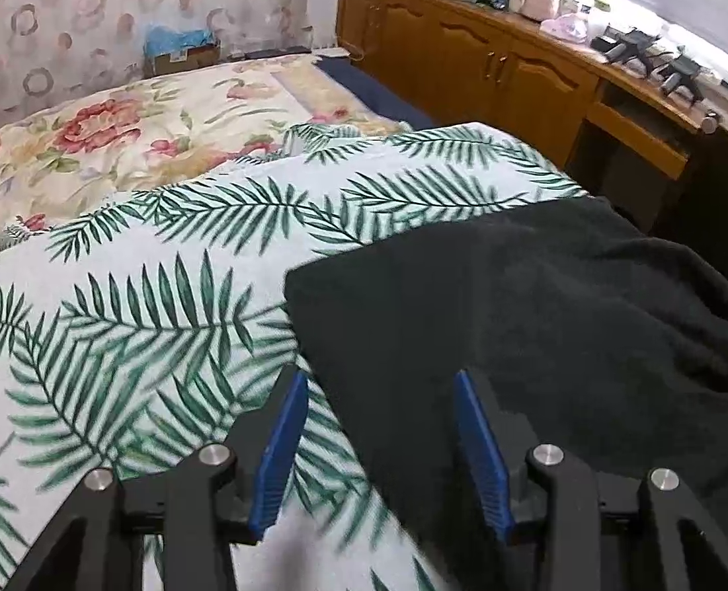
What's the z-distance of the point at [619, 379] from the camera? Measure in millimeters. 171 mm
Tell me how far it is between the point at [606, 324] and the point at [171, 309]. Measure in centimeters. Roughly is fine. 24 cm
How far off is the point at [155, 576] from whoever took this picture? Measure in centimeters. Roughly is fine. 12 cm
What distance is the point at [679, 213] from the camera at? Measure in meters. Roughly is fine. 0.57 m
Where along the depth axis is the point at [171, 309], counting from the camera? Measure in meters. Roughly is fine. 0.20 m
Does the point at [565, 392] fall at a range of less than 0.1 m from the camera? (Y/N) N
